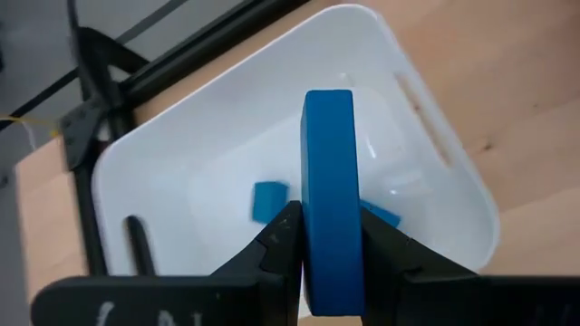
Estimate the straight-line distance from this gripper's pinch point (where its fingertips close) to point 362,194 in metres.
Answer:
0.11

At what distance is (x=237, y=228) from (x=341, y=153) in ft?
0.57

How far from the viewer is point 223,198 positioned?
245mm

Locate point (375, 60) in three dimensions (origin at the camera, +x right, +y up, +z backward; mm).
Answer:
(55, 70, -194)

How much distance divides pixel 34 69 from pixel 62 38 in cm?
26.6

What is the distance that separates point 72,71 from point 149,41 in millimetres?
554

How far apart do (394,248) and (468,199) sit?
0.15m

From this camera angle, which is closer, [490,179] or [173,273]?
[490,179]

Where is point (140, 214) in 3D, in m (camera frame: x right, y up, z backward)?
(-0.106, -0.034, -0.204)

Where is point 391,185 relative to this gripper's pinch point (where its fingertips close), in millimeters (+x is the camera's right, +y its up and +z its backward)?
(58, 6, -93)

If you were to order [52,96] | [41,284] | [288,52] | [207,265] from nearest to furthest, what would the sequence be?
[288,52]
[207,265]
[41,284]
[52,96]

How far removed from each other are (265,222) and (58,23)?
7.463 feet

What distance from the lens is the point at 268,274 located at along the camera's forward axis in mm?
56

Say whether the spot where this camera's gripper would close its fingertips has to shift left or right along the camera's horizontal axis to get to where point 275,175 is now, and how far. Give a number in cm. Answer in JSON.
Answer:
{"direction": "left", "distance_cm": 2.4}

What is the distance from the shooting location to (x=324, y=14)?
5.75 inches

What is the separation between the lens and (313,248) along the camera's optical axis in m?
0.07

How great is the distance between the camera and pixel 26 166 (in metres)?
0.35

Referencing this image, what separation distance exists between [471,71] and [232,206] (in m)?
0.20

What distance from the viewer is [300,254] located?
79mm

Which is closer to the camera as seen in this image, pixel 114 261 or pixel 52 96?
pixel 114 261

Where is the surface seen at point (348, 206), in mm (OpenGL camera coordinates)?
(15, -11, -77)

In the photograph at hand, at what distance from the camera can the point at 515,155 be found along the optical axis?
0.18 metres

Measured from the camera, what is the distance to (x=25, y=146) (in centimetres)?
170.5

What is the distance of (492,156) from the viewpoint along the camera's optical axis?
0.18 m

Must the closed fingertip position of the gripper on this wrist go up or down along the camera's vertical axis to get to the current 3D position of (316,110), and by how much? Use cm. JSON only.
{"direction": "up", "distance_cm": 3.5}

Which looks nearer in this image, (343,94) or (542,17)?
(343,94)

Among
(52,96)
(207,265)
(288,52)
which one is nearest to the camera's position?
(288,52)
